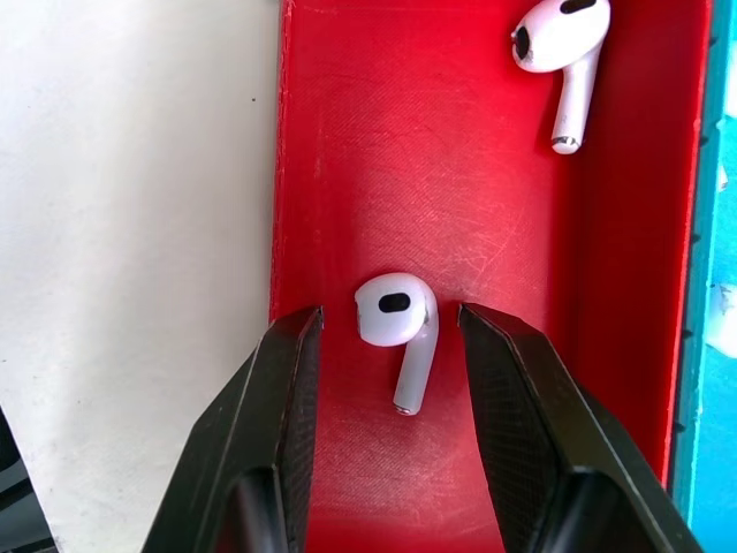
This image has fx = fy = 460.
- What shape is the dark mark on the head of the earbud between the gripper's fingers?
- A rounded oval
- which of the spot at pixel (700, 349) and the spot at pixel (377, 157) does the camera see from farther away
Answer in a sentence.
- Of the spot at pixel (700, 349) and the spot at pixel (377, 157), the one farther from the camera is the spot at pixel (377, 157).
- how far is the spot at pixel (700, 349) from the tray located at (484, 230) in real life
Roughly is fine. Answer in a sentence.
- distance from the tray located at (484, 230) to the spot at pixel (700, 349) is roughly 5 cm
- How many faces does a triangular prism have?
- A triangular prism has five faces.
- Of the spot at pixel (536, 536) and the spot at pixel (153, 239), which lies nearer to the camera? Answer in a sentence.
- Checking the spot at pixel (536, 536) against the spot at pixel (153, 239), the one with less depth is the spot at pixel (536, 536).
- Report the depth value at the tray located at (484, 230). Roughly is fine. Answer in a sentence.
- Relative to the camera, the tray located at (484, 230) sits at a depth of 11 cm.
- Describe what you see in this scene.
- A black two-fingered gripper reaches over a scuffed red box sitting on a pale surface. Two white wireless earbuds lie in the box, one between the open fingers and the other near the top right. Part of a bright blue container with white items in it shows along the right edge.
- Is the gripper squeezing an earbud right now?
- No, its fingers are open with a gap on both sides of the earbud.
